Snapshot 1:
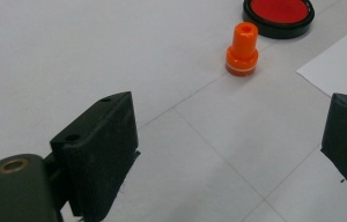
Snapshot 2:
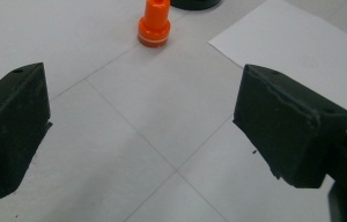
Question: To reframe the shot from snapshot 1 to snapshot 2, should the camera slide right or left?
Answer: Right

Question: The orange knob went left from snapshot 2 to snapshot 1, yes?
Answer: No

